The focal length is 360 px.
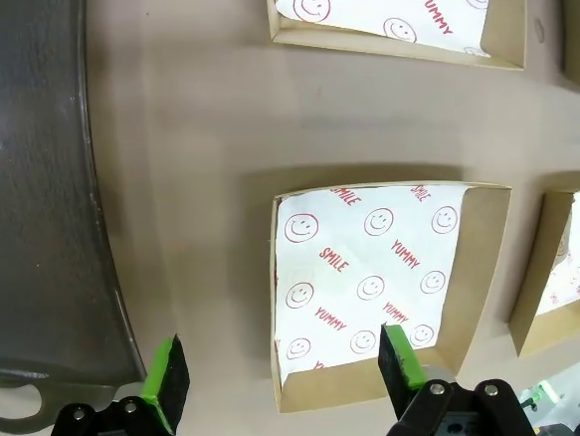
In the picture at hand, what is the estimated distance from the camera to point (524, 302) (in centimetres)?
23.8

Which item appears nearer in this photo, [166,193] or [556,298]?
[166,193]

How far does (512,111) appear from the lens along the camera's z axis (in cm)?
18.8

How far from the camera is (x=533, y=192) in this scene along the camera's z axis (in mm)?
213

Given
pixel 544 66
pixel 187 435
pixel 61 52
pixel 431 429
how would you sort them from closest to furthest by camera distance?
pixel 431 429 → pixel 61 52 → pixel 544 66 → pixel 187 435

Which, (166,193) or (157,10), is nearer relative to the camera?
(157,10)

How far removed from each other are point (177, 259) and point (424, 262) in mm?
148

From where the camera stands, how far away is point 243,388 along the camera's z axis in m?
0.230

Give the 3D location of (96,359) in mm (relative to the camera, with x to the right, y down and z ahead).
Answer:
(-126, 91, 198)

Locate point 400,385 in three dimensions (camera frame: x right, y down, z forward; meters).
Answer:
(0.038, 0.057, 0.110)

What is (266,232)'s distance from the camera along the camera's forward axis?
19.0 cm

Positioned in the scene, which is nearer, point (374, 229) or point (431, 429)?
point (431, 429)

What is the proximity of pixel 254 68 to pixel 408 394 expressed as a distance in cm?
14.9

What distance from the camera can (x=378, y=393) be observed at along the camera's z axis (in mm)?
216

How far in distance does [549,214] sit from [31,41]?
33.3 cm

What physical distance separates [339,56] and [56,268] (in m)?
0.188

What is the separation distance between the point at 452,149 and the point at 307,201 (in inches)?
3.52

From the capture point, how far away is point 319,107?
0.170m

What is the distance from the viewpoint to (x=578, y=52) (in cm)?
16.3

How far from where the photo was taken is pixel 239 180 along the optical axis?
177 millimetres

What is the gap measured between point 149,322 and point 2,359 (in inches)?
5.23

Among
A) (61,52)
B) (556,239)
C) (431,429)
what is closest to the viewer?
(431,429)

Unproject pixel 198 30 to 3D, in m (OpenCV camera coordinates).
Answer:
(-0.042, -0.086, 0.147)
